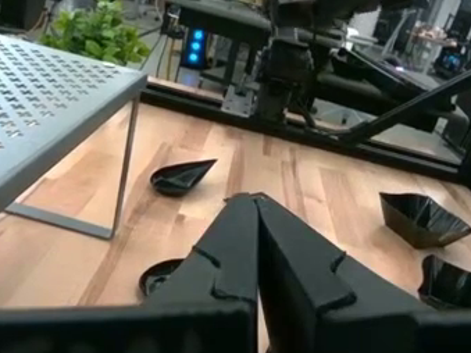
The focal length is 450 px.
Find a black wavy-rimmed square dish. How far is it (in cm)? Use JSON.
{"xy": [427, 225], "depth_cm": 53.4}
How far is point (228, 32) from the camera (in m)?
1.10
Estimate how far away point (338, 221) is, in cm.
53.2
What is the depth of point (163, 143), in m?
0.63
